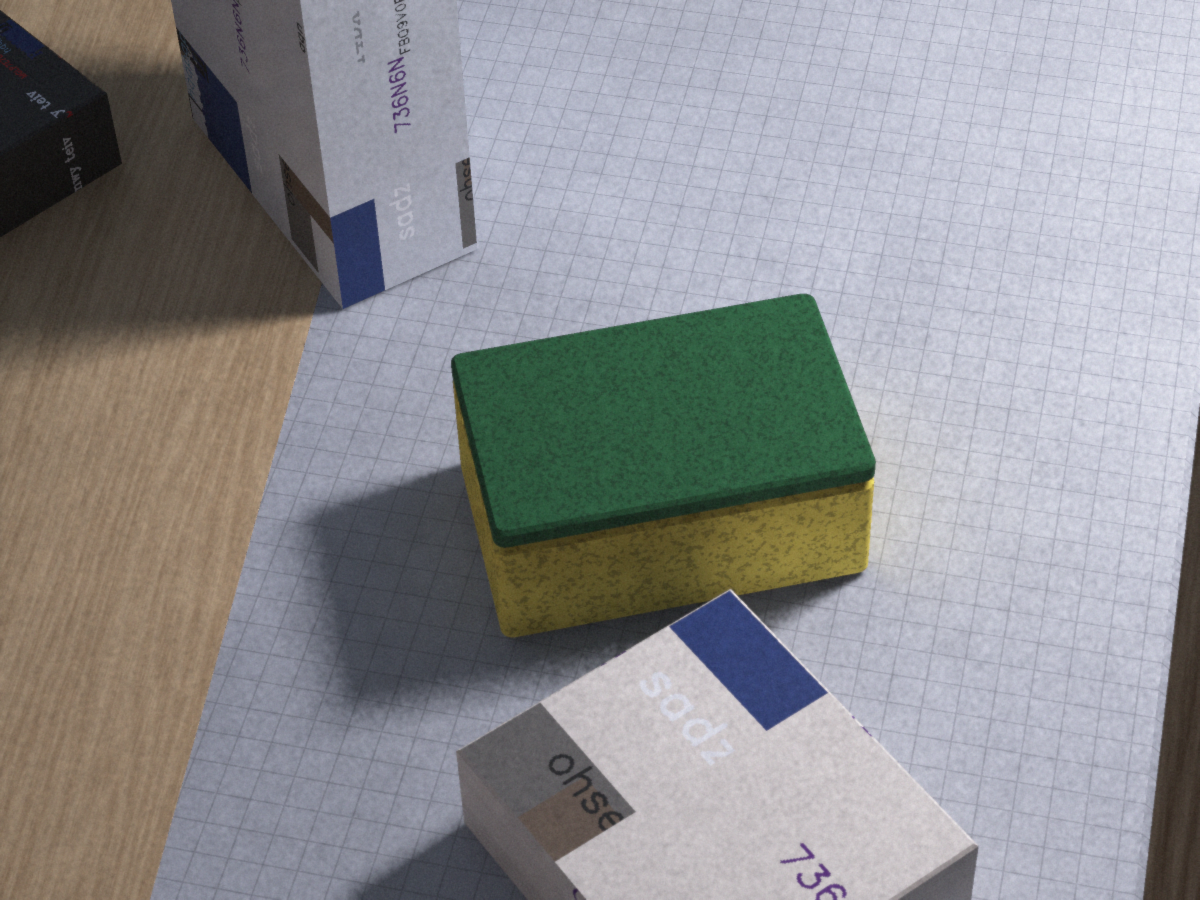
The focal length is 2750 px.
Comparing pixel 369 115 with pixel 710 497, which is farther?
pixel 369 115

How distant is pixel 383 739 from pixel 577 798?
2.61 inches

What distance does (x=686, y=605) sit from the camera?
0.662 m

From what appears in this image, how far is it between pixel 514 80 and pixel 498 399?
0.166m

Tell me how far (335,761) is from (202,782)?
31 mm

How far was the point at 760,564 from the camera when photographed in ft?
2.146

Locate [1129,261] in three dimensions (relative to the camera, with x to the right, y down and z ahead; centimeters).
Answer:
(14.2, -5.0, 73.5)

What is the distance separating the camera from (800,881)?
57.5 cm

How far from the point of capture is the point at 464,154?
71.6 cm

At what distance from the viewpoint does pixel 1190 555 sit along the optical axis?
185.6 cm

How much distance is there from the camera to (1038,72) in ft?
2.578

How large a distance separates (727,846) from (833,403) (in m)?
0.120

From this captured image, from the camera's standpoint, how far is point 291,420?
0.705m

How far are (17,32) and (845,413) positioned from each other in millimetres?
272

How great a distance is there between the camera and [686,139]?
771 millimetres

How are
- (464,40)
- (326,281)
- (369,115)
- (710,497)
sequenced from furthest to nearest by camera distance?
(464,40) → (326,281) → (369,115) → (710,497)

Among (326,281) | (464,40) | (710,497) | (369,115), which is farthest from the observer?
(464,40)

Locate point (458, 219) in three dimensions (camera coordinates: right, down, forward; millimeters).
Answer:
(-38, -61, 731)

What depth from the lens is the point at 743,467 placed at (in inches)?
25.06

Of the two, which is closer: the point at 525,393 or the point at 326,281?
the point at 525,393

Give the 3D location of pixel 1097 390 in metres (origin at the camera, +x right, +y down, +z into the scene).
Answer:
(0.127, -0.015, 0.705)
